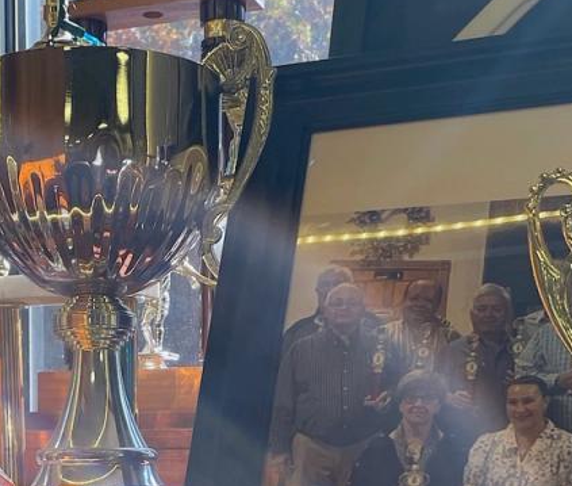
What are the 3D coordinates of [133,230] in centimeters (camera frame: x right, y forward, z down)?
(-11, 90, -1)

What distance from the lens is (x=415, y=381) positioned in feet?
2.64

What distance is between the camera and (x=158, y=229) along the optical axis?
2.97ft

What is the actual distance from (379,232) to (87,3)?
2.79ft

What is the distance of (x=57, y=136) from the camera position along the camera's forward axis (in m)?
0.88

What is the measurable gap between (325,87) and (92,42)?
0.60 ft

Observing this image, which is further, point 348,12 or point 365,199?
point 348,12

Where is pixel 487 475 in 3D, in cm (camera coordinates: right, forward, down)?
(12, 77, 14)

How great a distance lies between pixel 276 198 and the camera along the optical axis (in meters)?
0.89

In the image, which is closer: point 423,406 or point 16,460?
point 423,406

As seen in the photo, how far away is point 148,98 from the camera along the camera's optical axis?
892 mm

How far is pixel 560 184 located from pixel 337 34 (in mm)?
307

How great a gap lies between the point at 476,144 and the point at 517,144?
26 mm

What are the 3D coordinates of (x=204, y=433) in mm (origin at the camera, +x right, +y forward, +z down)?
(-54, 841, 128)

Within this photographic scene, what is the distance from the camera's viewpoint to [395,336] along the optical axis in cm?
82

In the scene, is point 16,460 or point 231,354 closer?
point 231,354

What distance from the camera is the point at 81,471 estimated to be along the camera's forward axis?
90 centimetres

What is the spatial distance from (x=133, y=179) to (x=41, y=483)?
0.23 meters

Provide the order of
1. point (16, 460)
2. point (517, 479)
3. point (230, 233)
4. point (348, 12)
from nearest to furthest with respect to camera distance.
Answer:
point (517, 479)
point (230, 233)
point (348, 12)
point (16, 460)

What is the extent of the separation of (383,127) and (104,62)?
20cm

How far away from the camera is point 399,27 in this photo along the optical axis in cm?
106

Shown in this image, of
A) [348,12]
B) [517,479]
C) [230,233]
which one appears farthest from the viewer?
[348,12]

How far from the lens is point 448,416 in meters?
0.79
